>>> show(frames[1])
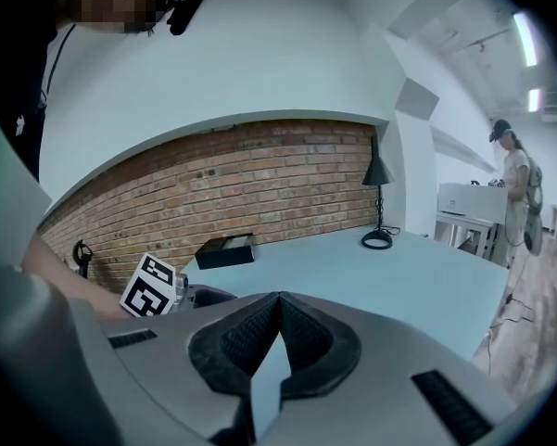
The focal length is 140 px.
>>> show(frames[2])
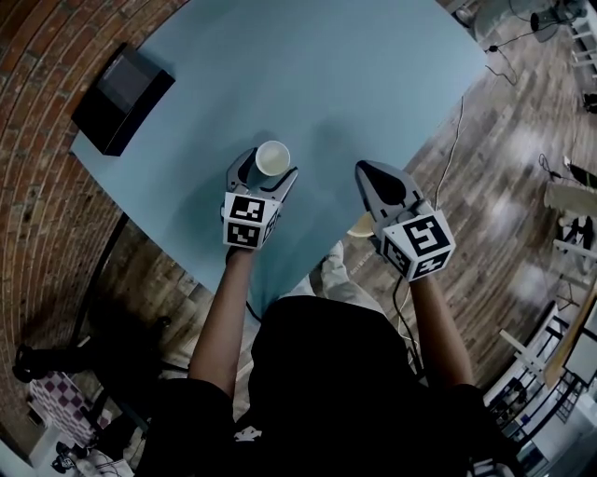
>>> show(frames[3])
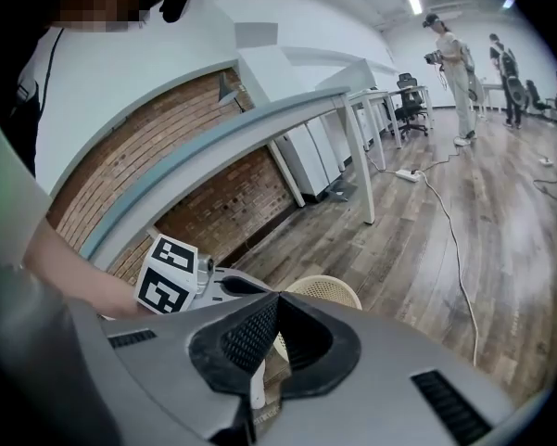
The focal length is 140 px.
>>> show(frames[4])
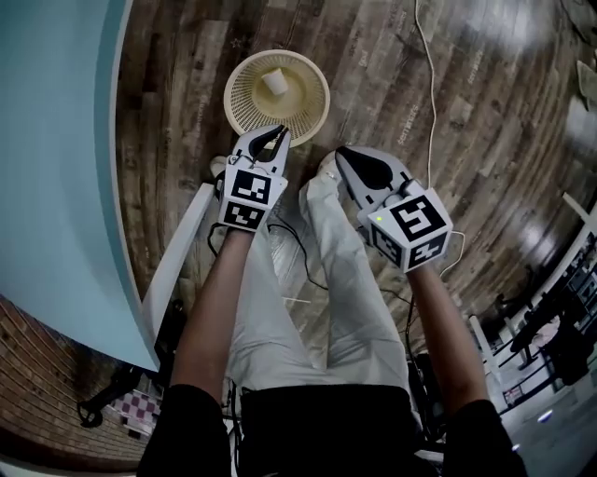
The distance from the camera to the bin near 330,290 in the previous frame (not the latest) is 42.5 cm.
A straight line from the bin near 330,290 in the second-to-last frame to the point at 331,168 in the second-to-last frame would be 118.7 cm long.
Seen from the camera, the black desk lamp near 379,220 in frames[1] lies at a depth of 64.0 cm.
